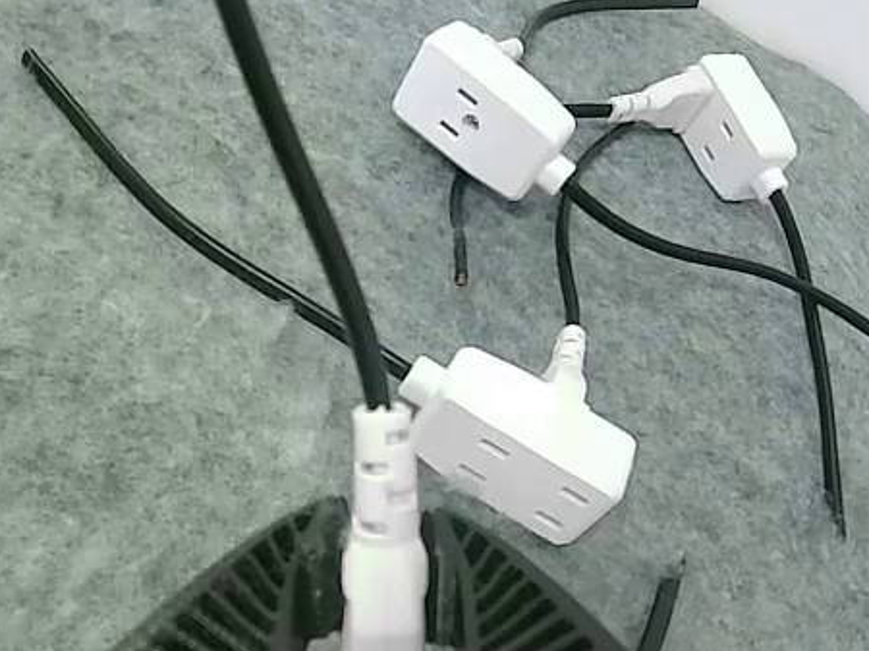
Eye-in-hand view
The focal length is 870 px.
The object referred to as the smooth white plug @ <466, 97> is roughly 5.6 cm long.
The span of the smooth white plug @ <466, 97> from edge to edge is 3.3 cm.
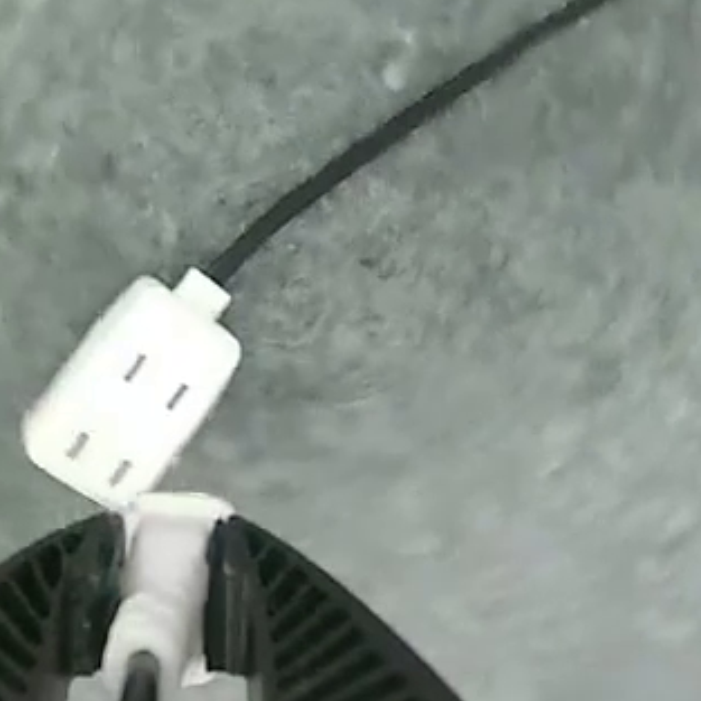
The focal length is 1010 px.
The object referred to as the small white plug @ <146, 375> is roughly 5.7 cm long.
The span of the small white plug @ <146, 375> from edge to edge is 3.3 cm.
